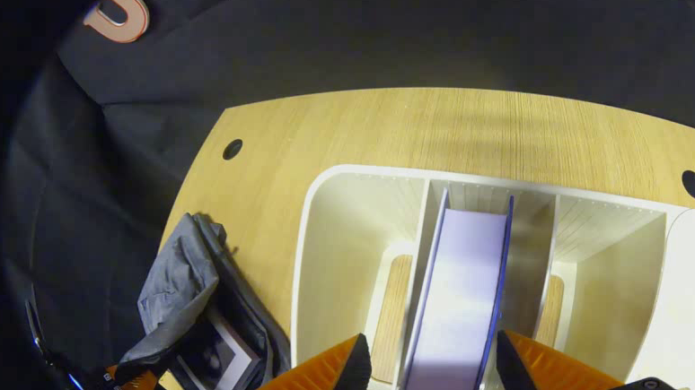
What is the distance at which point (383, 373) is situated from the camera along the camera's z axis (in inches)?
11.02

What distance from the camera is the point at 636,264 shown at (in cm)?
12.0

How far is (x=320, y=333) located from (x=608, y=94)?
52.6 centimetres

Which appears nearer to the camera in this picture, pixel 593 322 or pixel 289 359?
pixel 593 322

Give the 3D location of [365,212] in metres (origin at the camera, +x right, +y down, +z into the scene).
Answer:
(0.016, 0.018, 0.254)

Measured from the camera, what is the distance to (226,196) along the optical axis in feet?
1.779

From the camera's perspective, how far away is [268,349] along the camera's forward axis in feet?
1.088

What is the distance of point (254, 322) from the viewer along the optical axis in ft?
1.189

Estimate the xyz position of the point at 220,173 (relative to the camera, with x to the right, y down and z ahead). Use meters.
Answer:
(-0.283, -0.058, 0.591)

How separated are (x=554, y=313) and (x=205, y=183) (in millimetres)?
689

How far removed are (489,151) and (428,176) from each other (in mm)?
241

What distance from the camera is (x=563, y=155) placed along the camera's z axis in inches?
12.14

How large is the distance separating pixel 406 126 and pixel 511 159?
0.569 feet

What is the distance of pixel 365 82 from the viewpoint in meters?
0.489

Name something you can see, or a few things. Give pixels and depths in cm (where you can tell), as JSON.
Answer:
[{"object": "schoolbag", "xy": [181, 288], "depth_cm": 39.9}, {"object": "blue-edged book", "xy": [451, 333]}, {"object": "cream bookshelf", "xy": [338, 252], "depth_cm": 24.5}]

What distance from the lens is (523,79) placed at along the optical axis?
1.131 ft

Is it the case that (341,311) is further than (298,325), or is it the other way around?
(341,311)

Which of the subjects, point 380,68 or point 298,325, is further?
point 380,68
